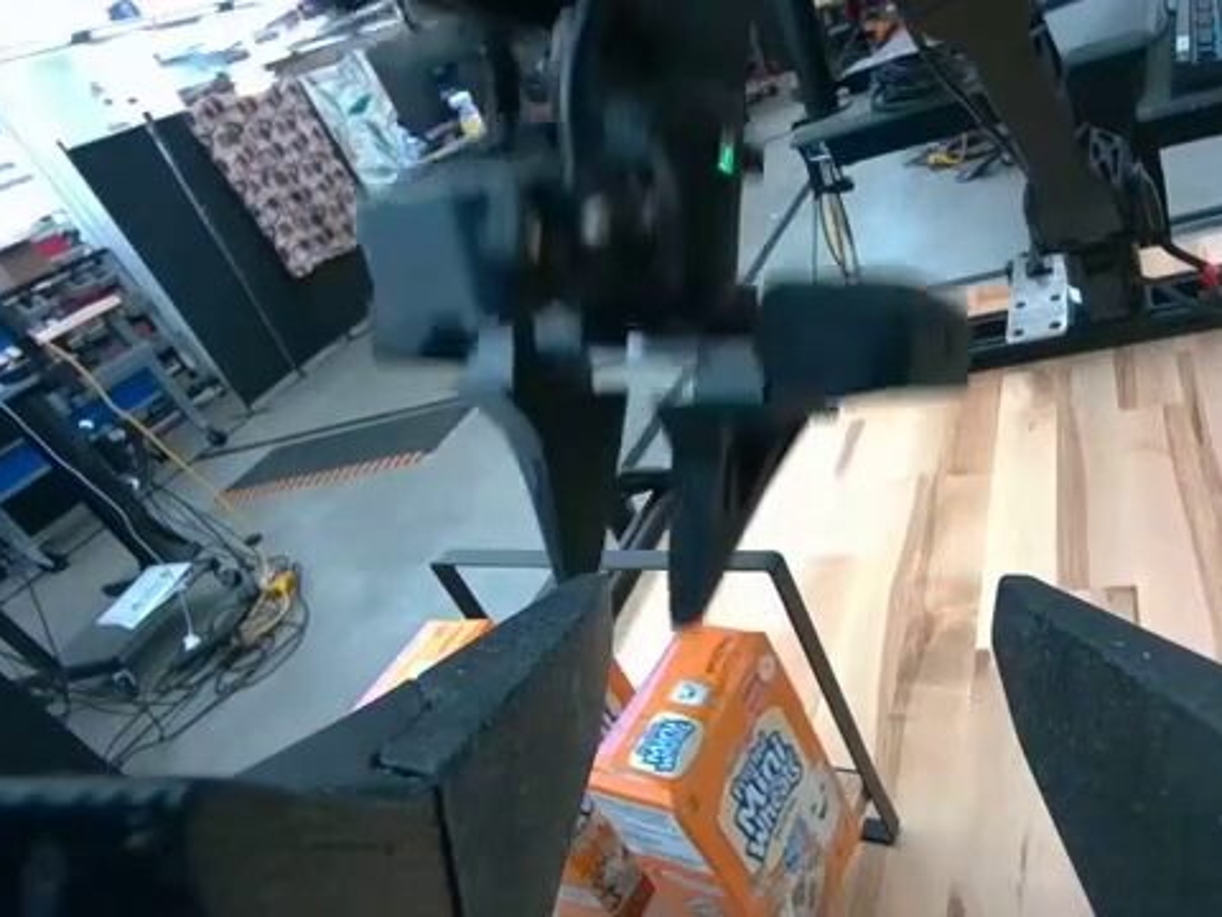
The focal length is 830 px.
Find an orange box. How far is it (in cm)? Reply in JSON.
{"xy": [714, 788], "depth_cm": 27.4}
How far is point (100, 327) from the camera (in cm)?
448.7
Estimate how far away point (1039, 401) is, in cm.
65.6
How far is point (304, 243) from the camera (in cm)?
525.5
